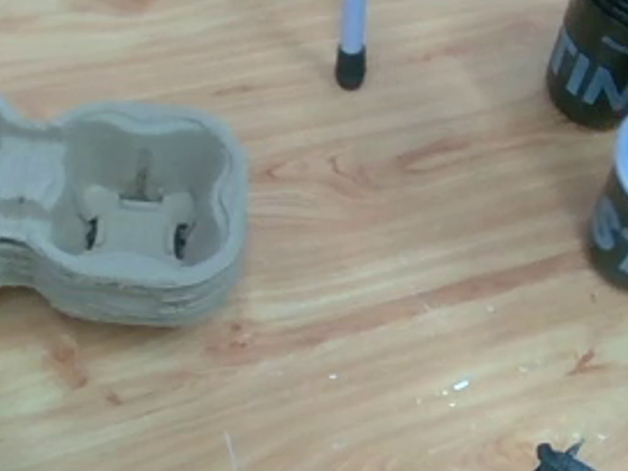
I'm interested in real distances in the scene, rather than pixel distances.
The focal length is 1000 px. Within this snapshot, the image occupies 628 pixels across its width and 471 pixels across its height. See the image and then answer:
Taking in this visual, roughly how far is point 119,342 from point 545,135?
1.016 ft

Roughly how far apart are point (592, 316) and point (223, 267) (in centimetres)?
23.6

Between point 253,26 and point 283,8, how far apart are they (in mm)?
28

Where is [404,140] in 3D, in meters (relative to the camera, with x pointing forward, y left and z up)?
(0.641, -0.055, 0.057)

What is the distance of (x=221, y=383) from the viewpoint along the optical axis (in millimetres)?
519

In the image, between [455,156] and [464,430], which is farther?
[455,156]

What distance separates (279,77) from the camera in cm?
65.5

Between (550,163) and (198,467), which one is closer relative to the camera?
(198,467)

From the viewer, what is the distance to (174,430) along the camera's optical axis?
19.69 inches

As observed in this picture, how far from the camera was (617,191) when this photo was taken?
55.5cm

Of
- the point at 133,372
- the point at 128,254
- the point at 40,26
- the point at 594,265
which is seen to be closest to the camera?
the point at 128,254

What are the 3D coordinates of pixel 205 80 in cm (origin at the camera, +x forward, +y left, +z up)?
(64.2, 7.0, 9.6)

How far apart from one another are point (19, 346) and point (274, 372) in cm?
13.5

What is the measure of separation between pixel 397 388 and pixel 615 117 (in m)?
0.245

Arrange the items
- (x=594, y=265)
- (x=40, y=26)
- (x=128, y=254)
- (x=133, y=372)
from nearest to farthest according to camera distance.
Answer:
1. (x=128, y=254)
2. (x=133, y=372)
3. (x=594, y=265)
4. (x=40, y=26)

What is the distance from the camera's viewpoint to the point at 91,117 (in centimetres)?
50.4

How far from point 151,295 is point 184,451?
8.5cm

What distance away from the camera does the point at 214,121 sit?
1.678 ft

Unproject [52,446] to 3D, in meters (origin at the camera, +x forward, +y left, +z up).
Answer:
(0.483, 0.131, -0.105)

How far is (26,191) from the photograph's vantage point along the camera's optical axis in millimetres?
472

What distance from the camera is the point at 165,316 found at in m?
0.481

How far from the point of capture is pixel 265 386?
524 millimetres
